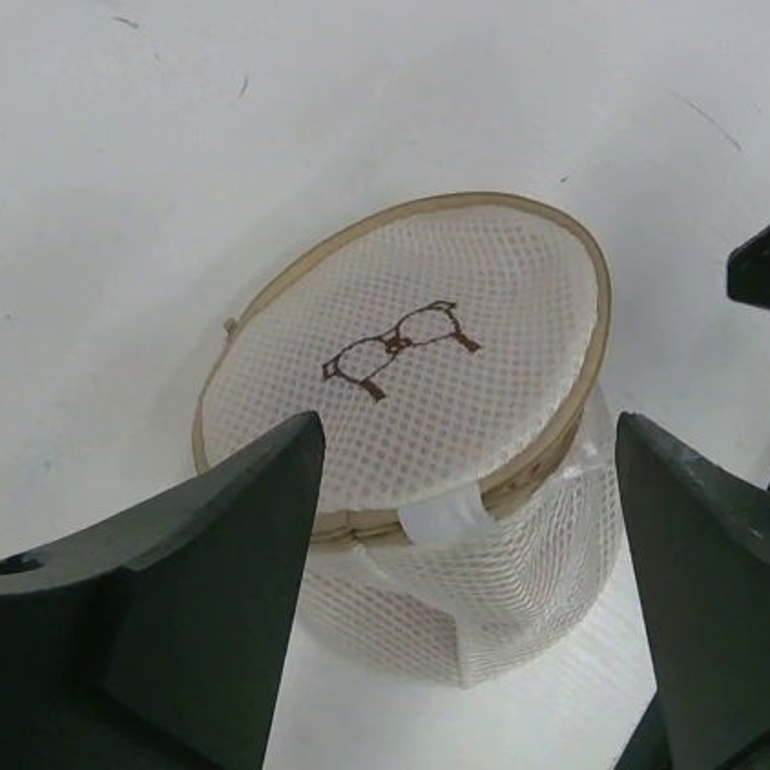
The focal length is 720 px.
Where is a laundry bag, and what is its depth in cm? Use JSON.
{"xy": [440, 331], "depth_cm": 25.4}
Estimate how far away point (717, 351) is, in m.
0.383
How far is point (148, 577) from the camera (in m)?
0.072
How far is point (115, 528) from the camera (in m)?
0.087
